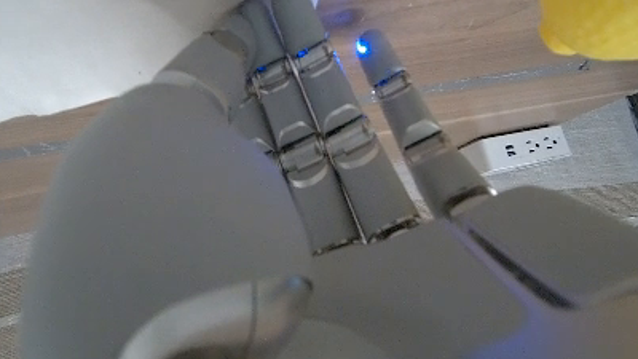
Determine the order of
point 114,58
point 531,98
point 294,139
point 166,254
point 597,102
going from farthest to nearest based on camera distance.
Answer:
point 597,102, point 531,98, point 114,58, point 294,139, point 166,254

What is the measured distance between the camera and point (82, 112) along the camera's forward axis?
0.172 metres

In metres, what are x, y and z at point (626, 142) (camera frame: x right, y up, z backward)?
(0.469, 0.056, -0.622)

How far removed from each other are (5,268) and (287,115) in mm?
481

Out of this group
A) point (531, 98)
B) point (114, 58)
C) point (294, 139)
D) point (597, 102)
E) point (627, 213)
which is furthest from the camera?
point (627, 213)

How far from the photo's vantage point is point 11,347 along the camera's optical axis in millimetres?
383

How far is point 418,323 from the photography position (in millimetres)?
58

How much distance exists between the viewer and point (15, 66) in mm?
122

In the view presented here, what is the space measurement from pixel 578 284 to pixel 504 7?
17.3 cm

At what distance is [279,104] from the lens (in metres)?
0.118

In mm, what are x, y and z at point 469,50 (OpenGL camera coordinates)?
(92, 75, -233)

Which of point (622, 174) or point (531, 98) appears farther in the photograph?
point (622, 174)

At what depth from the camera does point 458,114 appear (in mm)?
381

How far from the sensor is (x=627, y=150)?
0.622 m

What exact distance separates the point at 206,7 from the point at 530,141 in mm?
532

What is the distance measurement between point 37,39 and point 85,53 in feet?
0.055

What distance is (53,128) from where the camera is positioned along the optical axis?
0.181m

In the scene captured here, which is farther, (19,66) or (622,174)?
(622,174)

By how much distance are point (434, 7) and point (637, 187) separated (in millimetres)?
624

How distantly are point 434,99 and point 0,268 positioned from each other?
518 mm

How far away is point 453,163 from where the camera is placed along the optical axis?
11.7 centimetres

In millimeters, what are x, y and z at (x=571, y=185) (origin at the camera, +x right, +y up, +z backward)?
(383, -6, -611)

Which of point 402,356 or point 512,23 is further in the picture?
point 512,23
